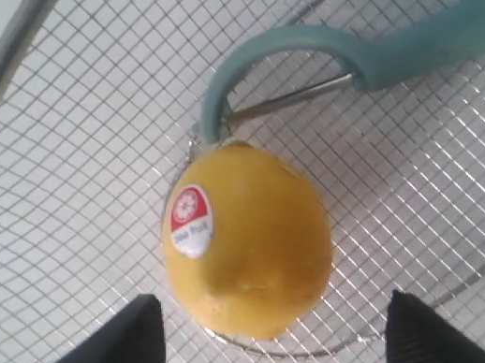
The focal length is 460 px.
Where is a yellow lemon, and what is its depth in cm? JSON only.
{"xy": [247, 240], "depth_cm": 13.2}
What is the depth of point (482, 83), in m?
0.185
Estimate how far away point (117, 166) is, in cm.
18.4
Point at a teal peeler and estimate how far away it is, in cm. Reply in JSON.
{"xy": [411, 47], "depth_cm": 16.8}
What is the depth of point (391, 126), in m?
0.187
